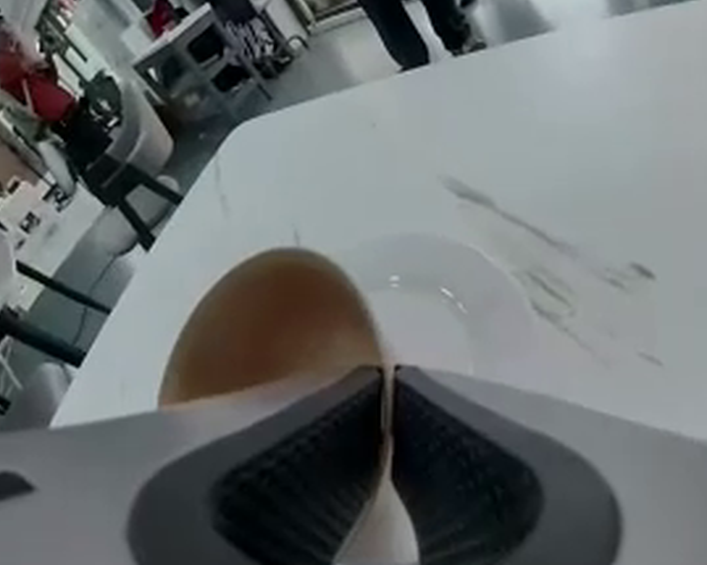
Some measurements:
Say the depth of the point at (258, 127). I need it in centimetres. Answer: 43.2 centimetres
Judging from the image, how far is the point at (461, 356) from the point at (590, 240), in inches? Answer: 3.1 inches
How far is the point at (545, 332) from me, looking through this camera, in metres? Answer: 0.157 metres
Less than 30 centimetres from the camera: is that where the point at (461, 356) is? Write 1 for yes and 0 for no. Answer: 1
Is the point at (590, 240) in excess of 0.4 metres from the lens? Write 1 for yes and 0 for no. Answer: 0
